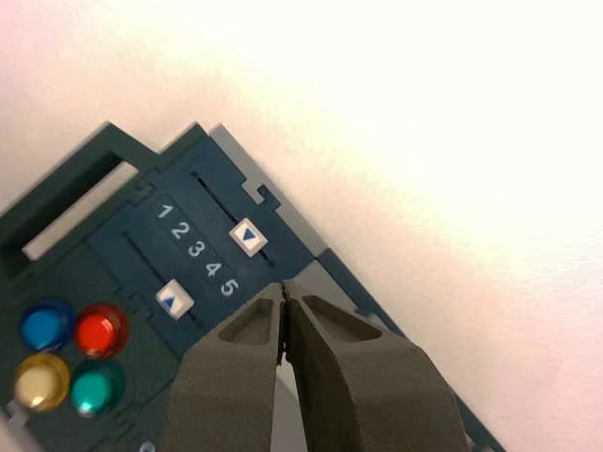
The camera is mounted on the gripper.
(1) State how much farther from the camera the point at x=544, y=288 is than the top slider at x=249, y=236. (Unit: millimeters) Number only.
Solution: 108
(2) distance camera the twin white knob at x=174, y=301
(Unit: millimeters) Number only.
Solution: 217
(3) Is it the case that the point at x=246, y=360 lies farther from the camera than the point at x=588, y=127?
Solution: No.
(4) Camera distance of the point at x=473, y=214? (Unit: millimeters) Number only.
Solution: 338
